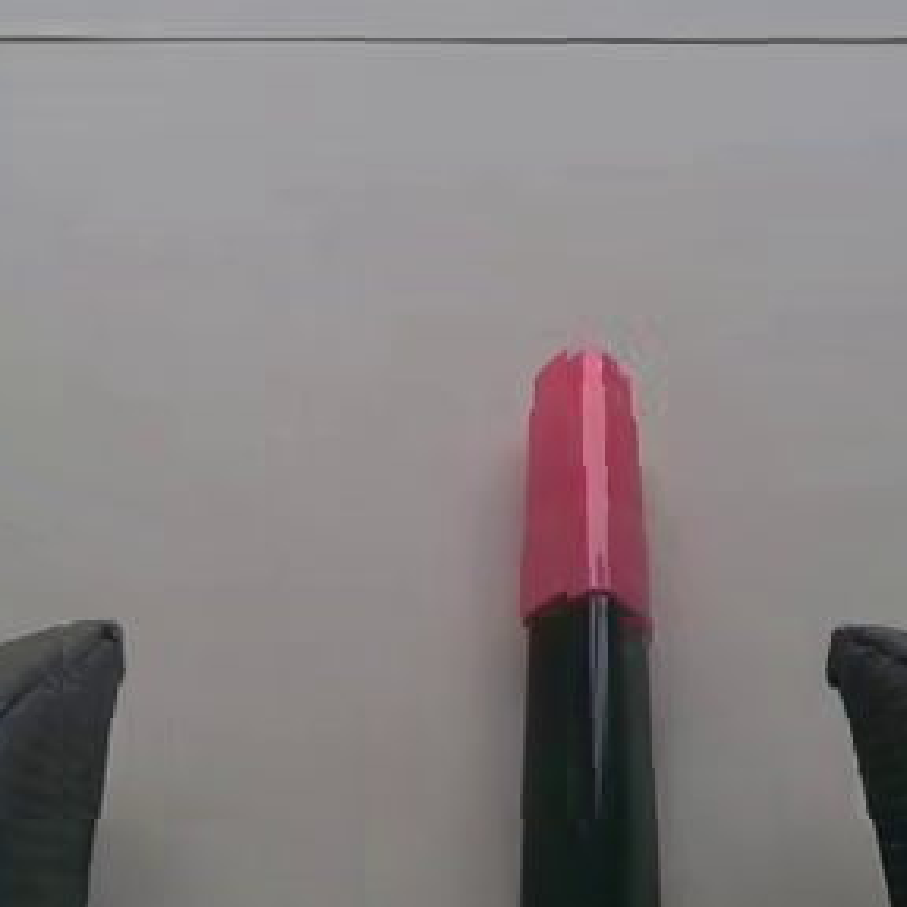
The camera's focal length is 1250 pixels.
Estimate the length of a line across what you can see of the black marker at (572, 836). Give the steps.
Physical span ≈ 1.1 cm
Edges: (521, 836), (656, 836)
Span in the image = 656 - 521 = 135 px
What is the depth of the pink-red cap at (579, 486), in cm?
12.2
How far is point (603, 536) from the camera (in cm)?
11.5
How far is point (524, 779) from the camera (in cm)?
10.6
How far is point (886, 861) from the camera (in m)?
0.091
